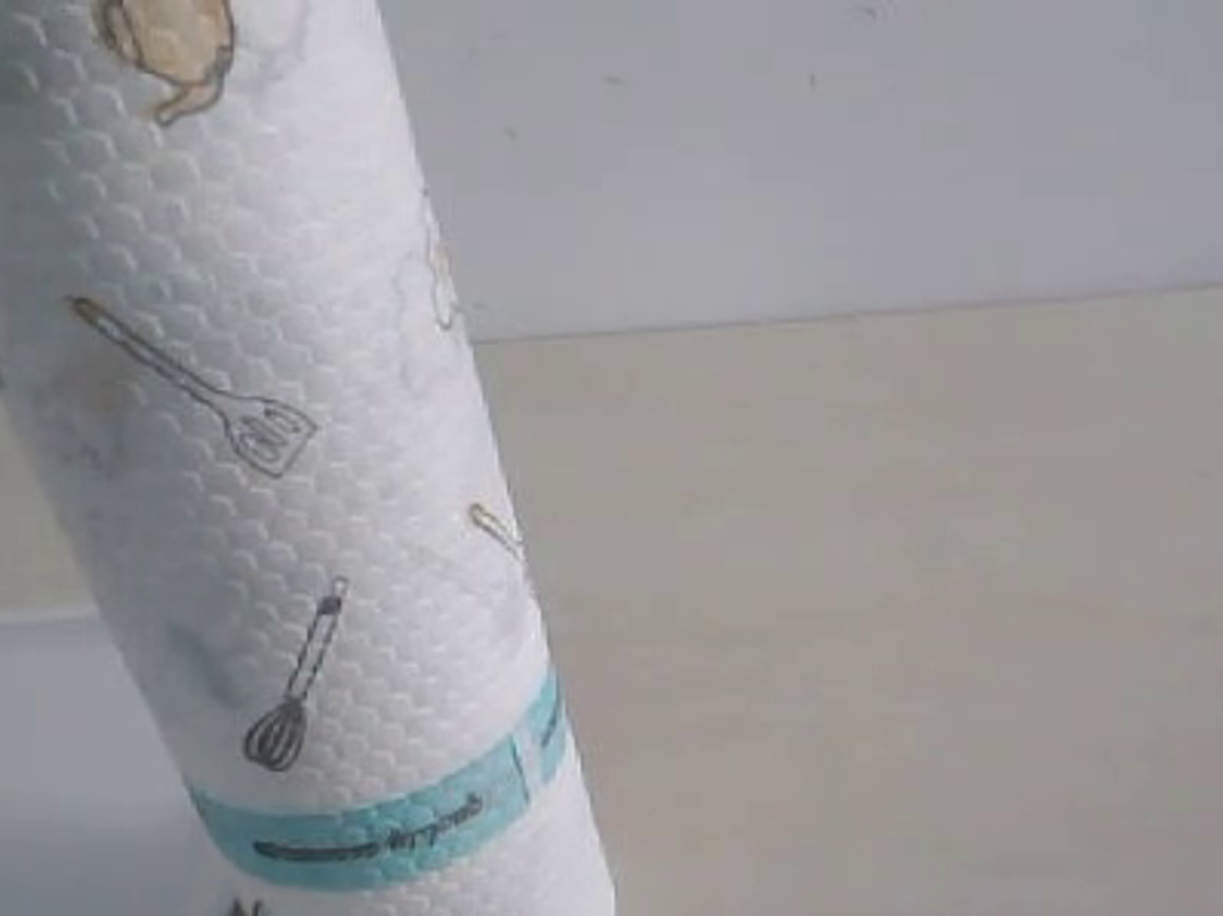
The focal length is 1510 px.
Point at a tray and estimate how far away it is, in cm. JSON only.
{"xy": [13, 905], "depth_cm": 40.1}
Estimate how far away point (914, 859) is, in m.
0.383
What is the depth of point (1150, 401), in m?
0.577
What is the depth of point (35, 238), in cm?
22.8
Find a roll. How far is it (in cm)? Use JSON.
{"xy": [170, 201], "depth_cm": 22.6}
